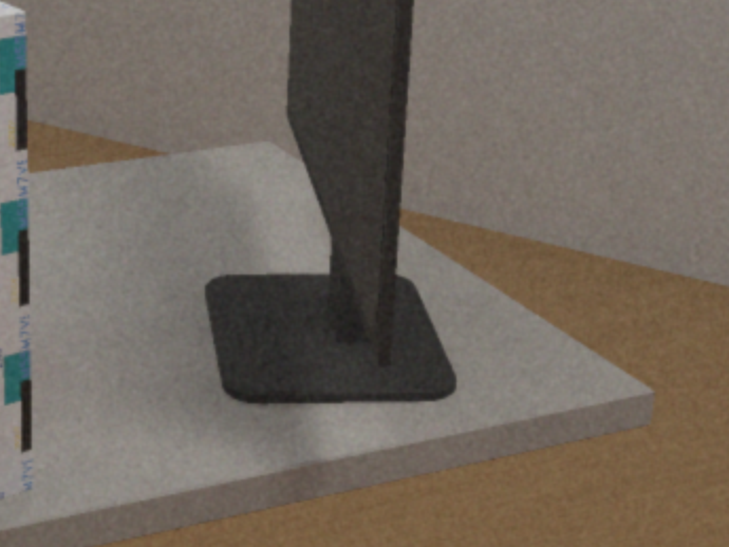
I'd like the distance from the camera to the monitor at (343, 129). Report lengths in m. Return JSON.
Answer: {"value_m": 1.36}
What's the camera's distance to the spot at (36, 300)? Report lengths in m. Return JSON.
Answer: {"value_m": 1.53}
I want to know how far the spot at (444, 368) is from the camera. Report lengths in m. Return JSON.
Answer: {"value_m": 1.43}
Estimate the distance from the camera to the spot at (330, 355). Report lengths in m. Return JSON.
Answer: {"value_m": 1.44}
What's the distance to the spot at (288, 385) from the camera position? Report lengths in m. Return JSON.
Answer: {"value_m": 1.39}
